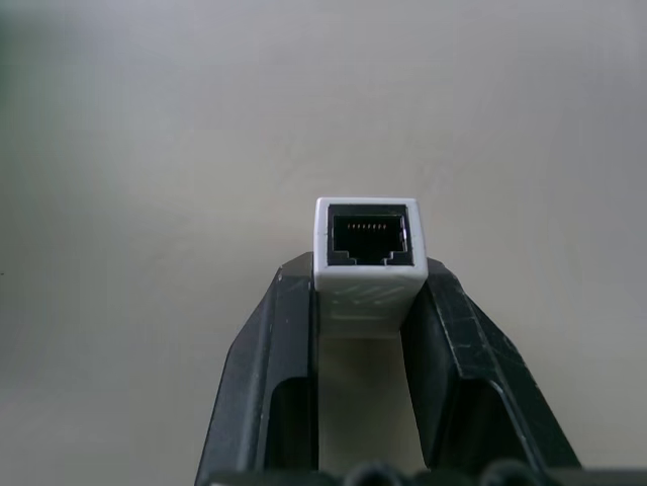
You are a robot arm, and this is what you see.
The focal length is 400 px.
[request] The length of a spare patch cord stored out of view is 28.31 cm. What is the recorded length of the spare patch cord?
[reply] The recorded length of the spare patch cord is 28.31 cm.
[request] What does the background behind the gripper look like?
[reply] The background is a plain, pale greyish surface.
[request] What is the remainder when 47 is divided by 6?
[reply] The remainder is 5.
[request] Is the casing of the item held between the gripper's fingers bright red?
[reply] No, the casing of the held item is white.
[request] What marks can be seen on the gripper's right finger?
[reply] The right finger bears light scuffs and scratches along its dark surface.
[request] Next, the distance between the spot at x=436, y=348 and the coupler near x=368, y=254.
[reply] 0.024 m.
